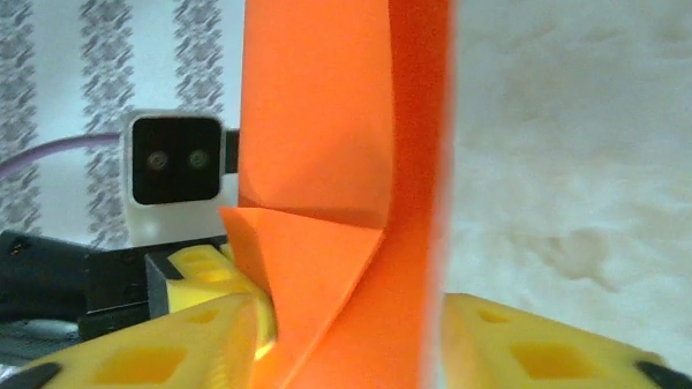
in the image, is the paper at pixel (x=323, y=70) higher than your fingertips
yes
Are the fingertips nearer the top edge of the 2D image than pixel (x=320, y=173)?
no
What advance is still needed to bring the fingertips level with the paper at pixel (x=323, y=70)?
roughly 5.1 cm
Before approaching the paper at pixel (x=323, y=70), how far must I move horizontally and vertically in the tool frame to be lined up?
left by 0.7 cm / up by 3.7 cm
